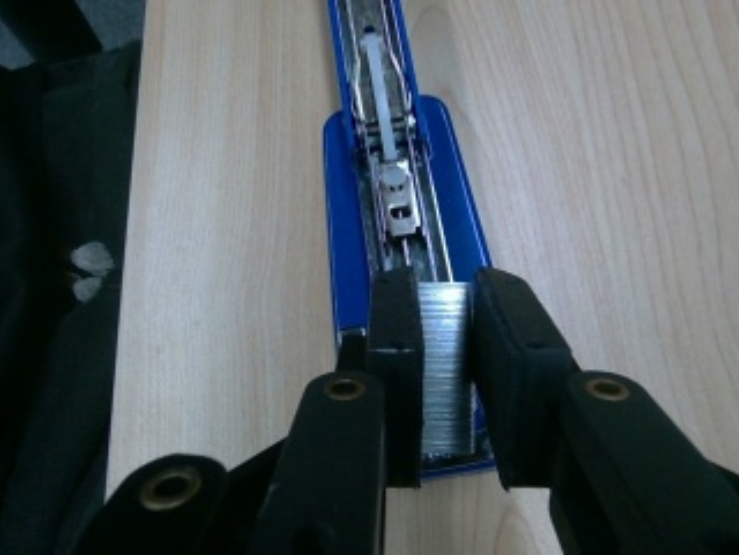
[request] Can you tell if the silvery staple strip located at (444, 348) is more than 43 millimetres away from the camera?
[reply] yes
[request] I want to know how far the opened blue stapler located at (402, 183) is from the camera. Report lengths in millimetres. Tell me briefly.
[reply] In camera coordinates, the opened blue stapler located at (402, 183) has a depth of 155 millimetres.
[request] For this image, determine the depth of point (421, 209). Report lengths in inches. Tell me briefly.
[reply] The depth of point (421, 209) is 6.1 inches.
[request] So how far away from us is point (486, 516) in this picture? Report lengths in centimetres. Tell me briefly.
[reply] The camera is separated from point (486, 516) by 15.4 centimetres.
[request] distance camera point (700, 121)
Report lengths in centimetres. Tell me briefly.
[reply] The distance between the lens and point (700, 121) is 18.0 centimetres.
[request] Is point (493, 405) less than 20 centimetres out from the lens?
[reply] yes
